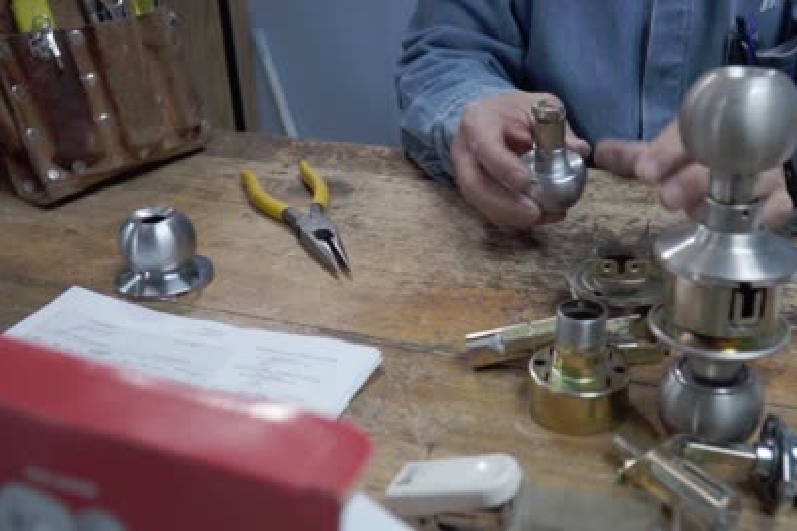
**Question:** Which object has the greater depth, the chrome doorknob ball at (741,120) or the brass lock cylinder at (578,373)?
**Answer:** brass lock cylinder

**Question:** How wide is the brass lock cylinder at (578,373) where the fingers would close on it in centimetres?
**Answer:** 4.7

**Question:** In this picture, how far from the camera is the disassembled lock part at (727,254) in centimetres?
**Answer:** 64.1

**Question:** distance the chrome doorknob ball at (741,120) and the disassembled lock part at (727,254)
Measure in centimetres.
**Answer:** 6.1

